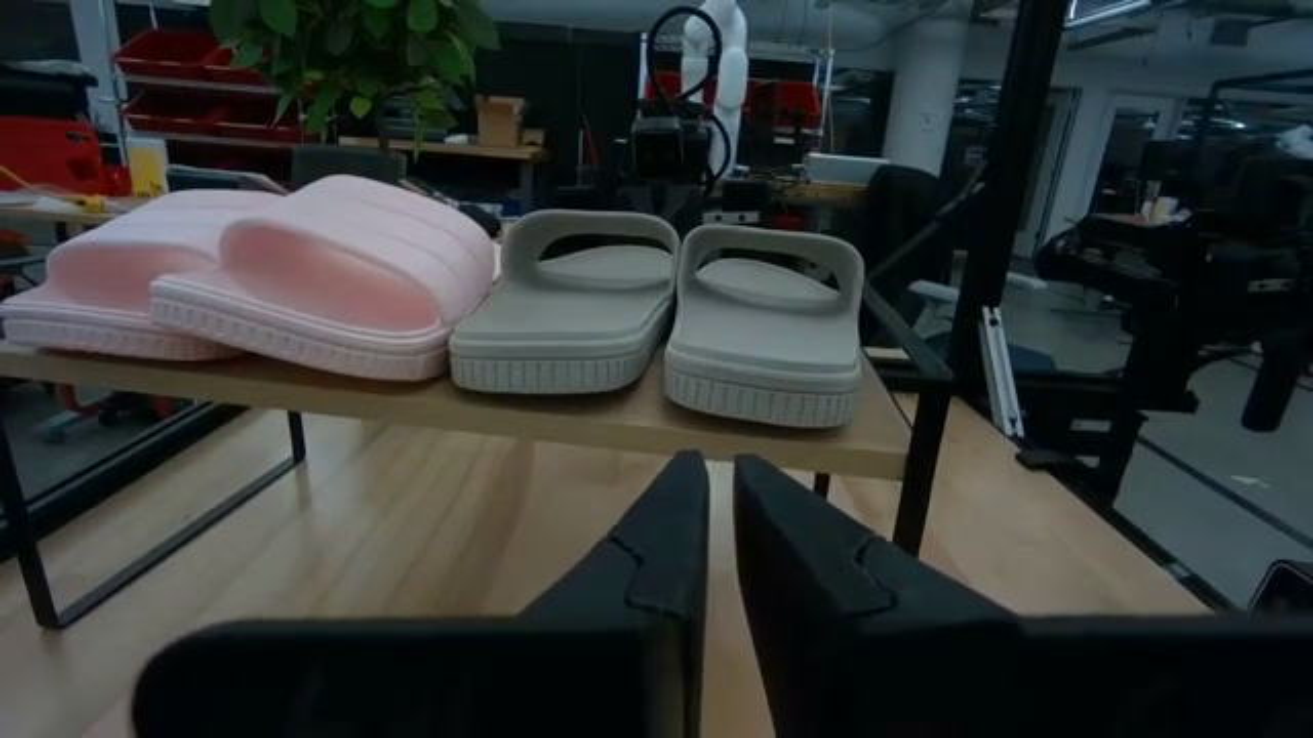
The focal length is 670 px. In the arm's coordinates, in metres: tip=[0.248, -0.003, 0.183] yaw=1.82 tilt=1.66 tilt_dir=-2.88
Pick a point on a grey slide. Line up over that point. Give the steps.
Grey slide: pixel (764, 351)
Going straight down, the gripper lands: below the image
Error right in the image ≈ 0.031 m
Error up in the image ≈ 0.153 m
Image right, in the arm's axes = (cos(yaw), sin(yaw)) = (cos(1.82), sin(1.82)) = (-0.247, 0.969)
Image up, in the arm's axes = (-sin(yaw), cos(yaw)) = (-0.969, -0.247)
Move = error right × image right + error up × image up = 0.031 × (-0.247, 0.969) + 0.153 × (-0.969, -0.247) = (-0.156, -0.008) m
Goal = tip + move = (0.248, -0.003) + (-0.156, -0.008) = (0.092, -0.011) m
Length of the move = √((-0.156)² + (-0.008)²) = 0.156 m
Lined up to begin with (within 0.02 m)? 0.156 ≥ 0.02, so no
